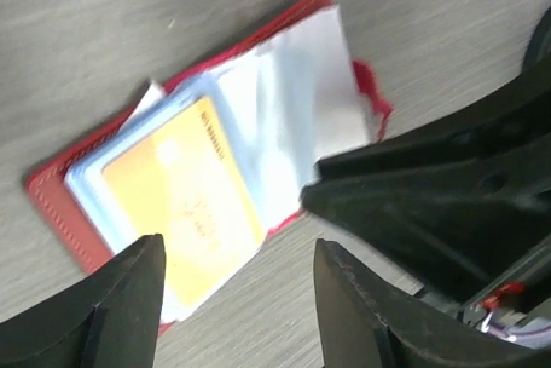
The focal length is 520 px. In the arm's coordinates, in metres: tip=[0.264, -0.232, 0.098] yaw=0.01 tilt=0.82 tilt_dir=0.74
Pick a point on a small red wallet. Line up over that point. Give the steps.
Small red wallet: pixel (48, 193)
Spot straight below the gripper: (124, 180)
Offset right in the image: about -0.026 m
Offset up in the image: about -0.002 m
Image right, in the arm's axes = (cos(yaw), sin(yaw)) = (cos(0.01), sin(0.01)) = (1.000, 0.010)
Image up, in the arm's axes = (-sin(yaw), cos(yaw)) = (-0.010, 1.000)
Move = offset right * image right + offset up * image up = -0.026 * (1.000, 0.010) + (-0.002) * (-0.010, 1.000) = (-0.026, -0.002) m
New position = tip + move = (0.264, -0.232) + (-0.026, -0.002) = (0.238, -0.234) m
Length of the move = sqrt((-0.026)^2 + (-0.002)^2) = 0.026 m
Already lined up (within 0.02 m)? 0.026 >= 0.02, so no
